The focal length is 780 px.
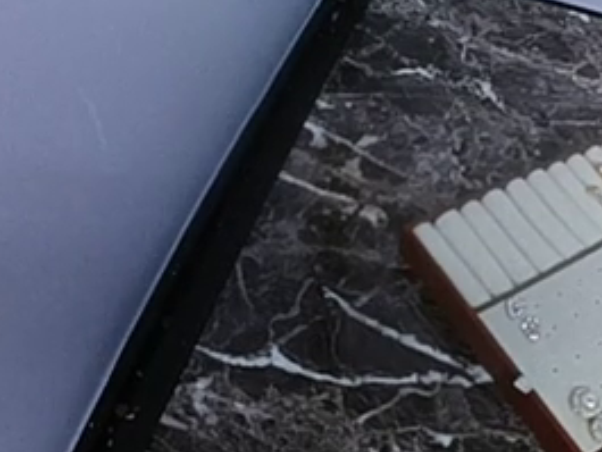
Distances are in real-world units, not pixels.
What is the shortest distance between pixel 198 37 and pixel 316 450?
0.226 meters

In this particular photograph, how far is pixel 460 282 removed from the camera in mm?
379

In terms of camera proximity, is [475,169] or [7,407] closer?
[7,407]

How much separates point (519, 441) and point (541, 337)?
0.051m

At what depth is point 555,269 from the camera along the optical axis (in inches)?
15.10

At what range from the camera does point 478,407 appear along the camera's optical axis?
36.1cm

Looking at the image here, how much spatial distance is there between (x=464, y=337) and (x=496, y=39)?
245 mm

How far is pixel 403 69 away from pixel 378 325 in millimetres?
195

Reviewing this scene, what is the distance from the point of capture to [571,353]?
1.152 feet

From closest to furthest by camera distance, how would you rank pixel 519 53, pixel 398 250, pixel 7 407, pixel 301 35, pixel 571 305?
pixel 7 407 < pixel 571 305 < pixel 398 250 < pixel 519 53 < pixel 301 35

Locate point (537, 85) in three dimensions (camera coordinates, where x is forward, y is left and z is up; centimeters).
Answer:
(49.9, -15.7, 9.4)

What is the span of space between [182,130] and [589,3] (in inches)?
13.75

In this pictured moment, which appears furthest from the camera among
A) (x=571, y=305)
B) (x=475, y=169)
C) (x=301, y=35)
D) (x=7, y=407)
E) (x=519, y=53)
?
(x=301, y=35)

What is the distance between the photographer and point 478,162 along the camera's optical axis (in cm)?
45.7

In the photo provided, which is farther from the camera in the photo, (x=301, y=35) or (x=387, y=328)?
(x=301, y=35)

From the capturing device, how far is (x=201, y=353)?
0.383 meters

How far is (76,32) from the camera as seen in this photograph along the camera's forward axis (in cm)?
30.6

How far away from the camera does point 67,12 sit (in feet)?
0.967

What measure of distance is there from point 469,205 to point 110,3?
0.211 metres

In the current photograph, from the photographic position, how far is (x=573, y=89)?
49.5cm

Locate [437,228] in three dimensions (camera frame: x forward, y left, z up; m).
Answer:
(0.401, -0.071, -0.001)

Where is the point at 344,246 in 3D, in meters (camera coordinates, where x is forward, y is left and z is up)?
(0.421, -0.023, -0.011)

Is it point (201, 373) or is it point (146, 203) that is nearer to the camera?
point (201, 373)
